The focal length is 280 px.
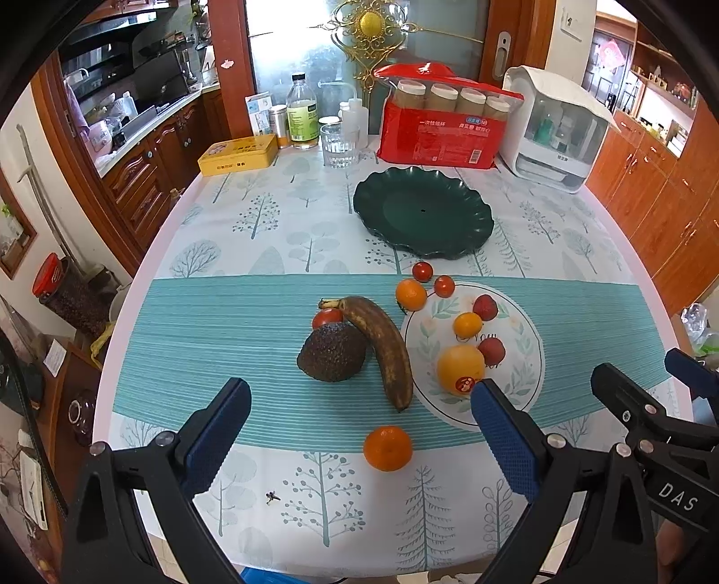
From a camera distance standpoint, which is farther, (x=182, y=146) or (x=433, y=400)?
(x=182, y=146)

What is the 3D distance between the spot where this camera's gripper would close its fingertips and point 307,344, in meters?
0.150

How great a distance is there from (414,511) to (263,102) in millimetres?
862

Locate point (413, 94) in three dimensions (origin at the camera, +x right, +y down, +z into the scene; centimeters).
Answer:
(10.4, -39.4, 40.1)

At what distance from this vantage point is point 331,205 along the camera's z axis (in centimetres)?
46.7

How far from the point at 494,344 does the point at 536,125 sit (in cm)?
55.4

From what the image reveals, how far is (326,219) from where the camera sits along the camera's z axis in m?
0.446

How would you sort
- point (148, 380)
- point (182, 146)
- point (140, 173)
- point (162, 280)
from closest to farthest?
point (148, 380) → point (162, 280) → point (140, 173) → point (182, 146)

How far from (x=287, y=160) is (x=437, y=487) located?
0.674m

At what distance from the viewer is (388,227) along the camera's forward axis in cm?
42.2

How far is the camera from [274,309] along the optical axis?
350 mm

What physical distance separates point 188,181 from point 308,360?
6.236 ft

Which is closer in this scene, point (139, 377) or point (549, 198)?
point (139, 377)

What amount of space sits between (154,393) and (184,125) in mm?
1917

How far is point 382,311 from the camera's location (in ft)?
1.026

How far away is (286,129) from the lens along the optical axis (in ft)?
1.882

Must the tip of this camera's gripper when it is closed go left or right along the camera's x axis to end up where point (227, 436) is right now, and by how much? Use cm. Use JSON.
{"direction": "left", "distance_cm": 4.8}

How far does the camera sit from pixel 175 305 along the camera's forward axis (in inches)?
13.80

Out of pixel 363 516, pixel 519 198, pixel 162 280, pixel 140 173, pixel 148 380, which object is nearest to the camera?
pixel 363 516

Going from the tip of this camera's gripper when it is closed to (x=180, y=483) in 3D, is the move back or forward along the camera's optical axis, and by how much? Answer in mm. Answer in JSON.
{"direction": "back", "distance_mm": 77}

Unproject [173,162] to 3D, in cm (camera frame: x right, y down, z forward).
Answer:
(-117.1, -90.1, 129.1)

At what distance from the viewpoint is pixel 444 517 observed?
0.214 meters

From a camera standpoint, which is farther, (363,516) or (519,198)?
(519,198)

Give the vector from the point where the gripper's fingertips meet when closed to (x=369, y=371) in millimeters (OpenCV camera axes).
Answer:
(13, 41, 177)

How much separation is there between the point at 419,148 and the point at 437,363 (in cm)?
45.4

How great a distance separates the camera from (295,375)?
302 millimetres

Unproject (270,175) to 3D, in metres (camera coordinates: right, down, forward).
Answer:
(-0.190, -0.281, 0.534)
